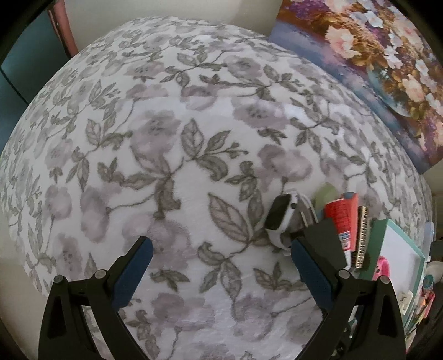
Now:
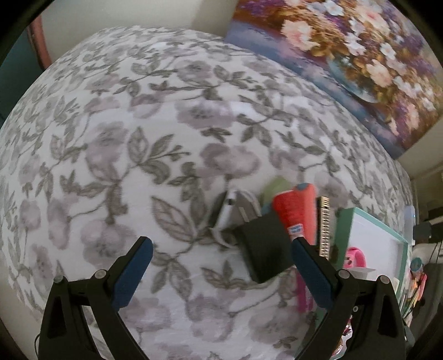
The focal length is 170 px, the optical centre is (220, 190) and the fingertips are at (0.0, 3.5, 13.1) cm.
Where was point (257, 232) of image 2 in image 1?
[314, 237]
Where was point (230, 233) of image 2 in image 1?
[287, 236]
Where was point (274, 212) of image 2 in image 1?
[328, 219]
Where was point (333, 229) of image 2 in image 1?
[367, 238]
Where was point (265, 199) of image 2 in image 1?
[316, 205]
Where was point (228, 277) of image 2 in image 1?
[277, 278]
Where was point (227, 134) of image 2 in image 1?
[283, 136]
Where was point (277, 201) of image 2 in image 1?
[330, 208]
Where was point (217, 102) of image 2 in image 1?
[271, 102]
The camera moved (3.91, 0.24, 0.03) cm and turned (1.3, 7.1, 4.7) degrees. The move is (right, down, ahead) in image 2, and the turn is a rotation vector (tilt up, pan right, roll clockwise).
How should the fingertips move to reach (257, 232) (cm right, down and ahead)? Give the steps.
Same point in image 1: (314, 237)
Lens distortion: too large to triangulate
Depth ≈ 13.0 cm
Right of the camera ≈ 2.9 cm
Down from the camera ≈ 3.4 cm
From the fingertips = (right, down, depth) − fingertips = (2.9, 3.4, 13.0) − (0.0, 3.5, 13.1) = (2.9, -0.1, -0.1) cm
Would the fingertips close on that exact spot? maybe
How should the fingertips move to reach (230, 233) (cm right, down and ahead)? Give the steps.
Same point in image 1: (287, 236)
Lens distortion: too large to triangulate
Depth ≈ 15.1 cm
Right of the camera ≈ 0.9 cm
Down from the camera ≈ 4.0 cm
From the fingertips = (right, down, depth) − fingertips = (0.9, 4.0, 15.1) − (0.0, 3.5, 13.1) = (0.9, 0.5, 2.0) cm
Would the fingertips close on that exact spot? no
